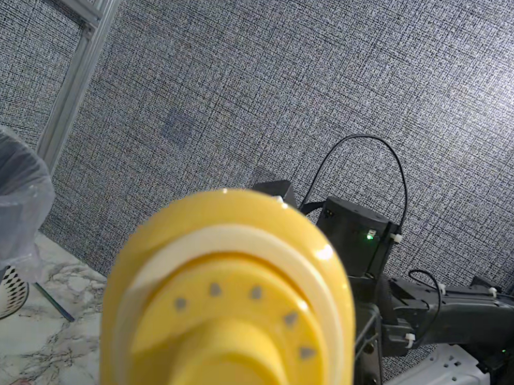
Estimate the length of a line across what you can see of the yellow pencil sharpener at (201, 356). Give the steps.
Actual span ≈ 4.7 cm
Endpoints: (100, 353), (351, 361)
Span in pixels = sqrt((351 - 100)^2 + (361 - 353)^2) = 251 px
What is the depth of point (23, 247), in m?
0.243
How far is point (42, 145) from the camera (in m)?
0.802
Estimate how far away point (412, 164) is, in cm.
65.3
